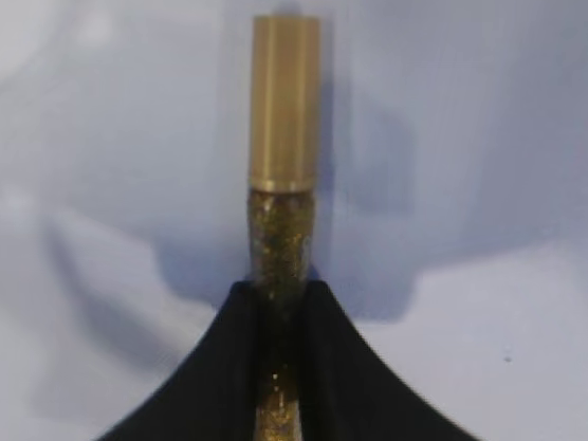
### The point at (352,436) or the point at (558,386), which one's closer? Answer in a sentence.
Between the point at (352,436) and the point at (558,386), the nearer to the camera turns out to be the point at (352,436).

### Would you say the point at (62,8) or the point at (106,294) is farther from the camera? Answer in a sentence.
From the camera's viewpoint, the farther of the point at (62,8) and the point at (106,294) is the point at (106,294).

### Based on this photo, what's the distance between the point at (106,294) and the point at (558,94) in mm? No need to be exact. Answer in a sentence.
From the point at (106,294) to the point at (558,94) it is 109 millimeters.

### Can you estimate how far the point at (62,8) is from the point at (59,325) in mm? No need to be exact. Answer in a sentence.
The actual distance between the point at (59,325) and the point at (62,8) is close to 78 millimeters.

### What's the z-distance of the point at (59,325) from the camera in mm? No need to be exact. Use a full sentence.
The camera's distance to the point at (59,325) comes out to 135 millimeters.

